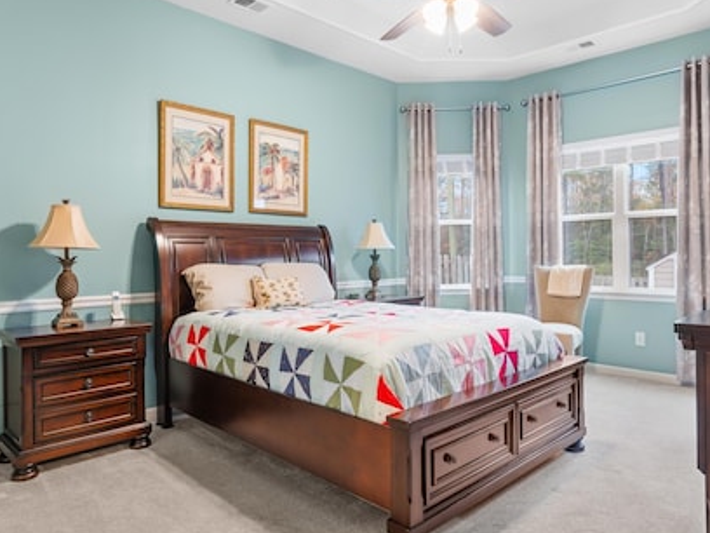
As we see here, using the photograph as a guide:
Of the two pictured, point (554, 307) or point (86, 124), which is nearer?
point (86, 124)

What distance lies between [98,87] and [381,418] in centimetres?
300

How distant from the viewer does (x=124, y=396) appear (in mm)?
3209

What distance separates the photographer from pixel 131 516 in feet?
7.89

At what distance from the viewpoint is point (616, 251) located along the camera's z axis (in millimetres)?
5158

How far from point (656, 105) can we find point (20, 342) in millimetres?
5393

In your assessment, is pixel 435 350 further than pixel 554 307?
No

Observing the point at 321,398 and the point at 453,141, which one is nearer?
the point at 321,398

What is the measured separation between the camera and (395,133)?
578cm

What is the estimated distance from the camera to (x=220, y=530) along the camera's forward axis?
228cm

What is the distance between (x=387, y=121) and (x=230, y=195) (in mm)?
2203

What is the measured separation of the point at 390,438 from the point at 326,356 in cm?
49

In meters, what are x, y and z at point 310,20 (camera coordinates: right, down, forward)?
(-0.37, -2.04, 4.23)

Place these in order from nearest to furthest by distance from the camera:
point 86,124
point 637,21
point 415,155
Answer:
point 86,124 < point 637,21 < point 415,155

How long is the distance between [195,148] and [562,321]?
3617 millimetres

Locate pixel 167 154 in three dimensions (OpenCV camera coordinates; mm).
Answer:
(-1424, -859, 3917)

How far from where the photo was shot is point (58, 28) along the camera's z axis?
3352 millimetres

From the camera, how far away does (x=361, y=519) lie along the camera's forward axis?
2371mm

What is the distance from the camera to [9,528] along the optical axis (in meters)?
2.31

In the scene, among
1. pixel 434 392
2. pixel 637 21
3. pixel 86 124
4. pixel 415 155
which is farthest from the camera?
pixel 415 155

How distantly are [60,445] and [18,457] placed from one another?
0.20 meters

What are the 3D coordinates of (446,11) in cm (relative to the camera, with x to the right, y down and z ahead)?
(49, -138, 275)

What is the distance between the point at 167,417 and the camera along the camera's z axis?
367cm
